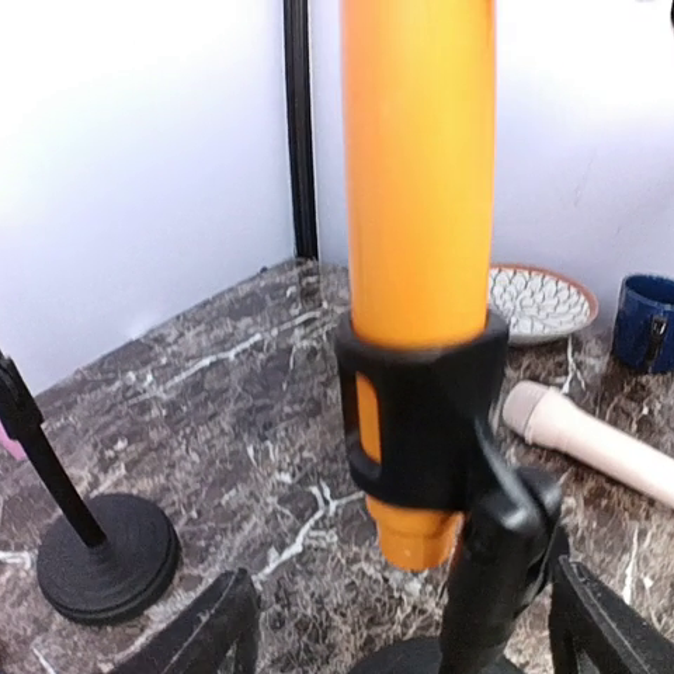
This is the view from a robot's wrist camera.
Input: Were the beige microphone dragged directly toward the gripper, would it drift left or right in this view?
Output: left
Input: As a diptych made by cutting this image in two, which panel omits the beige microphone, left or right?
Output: left
